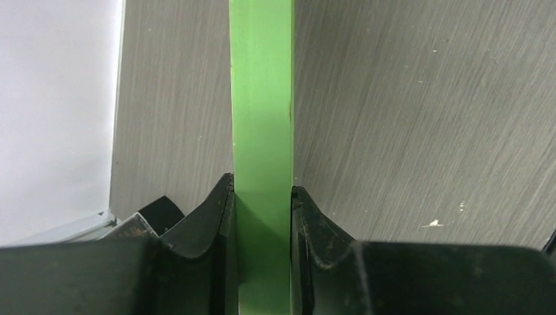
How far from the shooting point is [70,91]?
60.4 centimetres

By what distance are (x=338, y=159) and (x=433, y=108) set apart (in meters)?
0.13

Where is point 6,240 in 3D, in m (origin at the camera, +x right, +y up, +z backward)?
(-0.509, -0.156, -0.623)

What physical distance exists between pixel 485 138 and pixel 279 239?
323 millimetres

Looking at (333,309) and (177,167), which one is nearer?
(333,309)

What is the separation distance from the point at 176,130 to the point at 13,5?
0.30 meters

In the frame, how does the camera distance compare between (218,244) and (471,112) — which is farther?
(471,112)

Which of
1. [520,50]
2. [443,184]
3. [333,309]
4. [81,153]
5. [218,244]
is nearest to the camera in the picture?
[333,309]

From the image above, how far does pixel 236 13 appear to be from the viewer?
103 millimetres

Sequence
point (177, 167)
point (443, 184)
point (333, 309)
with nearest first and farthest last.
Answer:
1. point (333, 309)
2. point (443, 184)
3. point (177, 167)

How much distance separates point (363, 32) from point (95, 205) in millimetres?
681

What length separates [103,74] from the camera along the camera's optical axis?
0.64 meters

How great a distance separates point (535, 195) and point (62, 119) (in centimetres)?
72.7

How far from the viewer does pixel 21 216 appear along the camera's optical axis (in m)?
0.62

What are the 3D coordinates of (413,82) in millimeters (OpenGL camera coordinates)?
(153, 85, -376)

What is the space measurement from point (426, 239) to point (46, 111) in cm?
64.2

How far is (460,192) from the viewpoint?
0.38 m

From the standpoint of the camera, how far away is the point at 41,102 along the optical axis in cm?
57.3

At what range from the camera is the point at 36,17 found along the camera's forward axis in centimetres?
51.5

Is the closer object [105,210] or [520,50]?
[520,50]

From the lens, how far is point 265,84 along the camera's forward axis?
4.24 inches

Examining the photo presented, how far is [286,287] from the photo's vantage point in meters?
0.12

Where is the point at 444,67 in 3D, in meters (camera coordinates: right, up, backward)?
(0.179, 0.097, -0.357)
